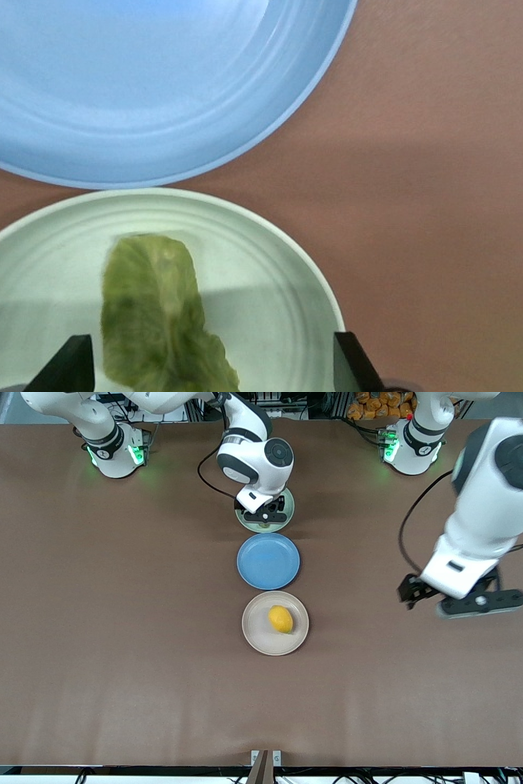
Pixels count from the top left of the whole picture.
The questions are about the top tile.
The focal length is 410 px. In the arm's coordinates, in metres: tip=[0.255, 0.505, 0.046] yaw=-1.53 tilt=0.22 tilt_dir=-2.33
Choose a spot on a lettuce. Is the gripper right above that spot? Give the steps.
Lettuce: pixel (162, 342)
Spot straight below the gripper: (205, 282)
Offset right in the image ≈ -0.023 m
Offset up in the image ≈ -0.013 m
Image right, in the arm's axes = (cos(yaw), sin(yaw)) = (cos(-1.53), sin(-1.53)) = (0.041, -0.999)
Image up, in the arm's axes = (-sin(yaw), cos(yaw)) = (0.999, 0.041)
Move = offset right × image right + offset up × image up = -0.023 × (0.041, -0.999) + (-0.013) × (0.999, 0.041) = (-0.014, 0.022) m
Target = tip + move = (0.255, 0.505) + (-0.014, 0.022) = (0.241, 0.527) m
Length of the move = √((-0.014)² + 0.022²) = 0.026 m
Lined up (within 0.02 m)? 0.026 ≥ 0.02, so no
